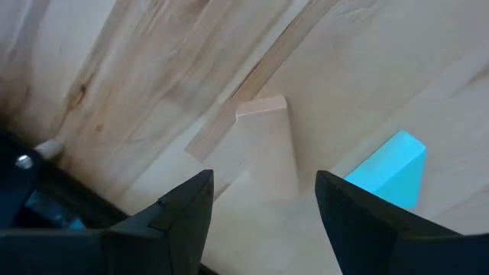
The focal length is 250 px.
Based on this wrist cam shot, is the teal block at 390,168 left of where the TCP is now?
Nope

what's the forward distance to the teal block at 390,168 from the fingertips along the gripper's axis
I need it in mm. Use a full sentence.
Along where the gripper points, the separation between its tips and the teal block at 390,168 is 44 mm.

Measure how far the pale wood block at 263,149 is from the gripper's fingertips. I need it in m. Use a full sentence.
The Euclidean distance from the gripper fingertips to the pale wood block at 263,149 is 0.049 m.

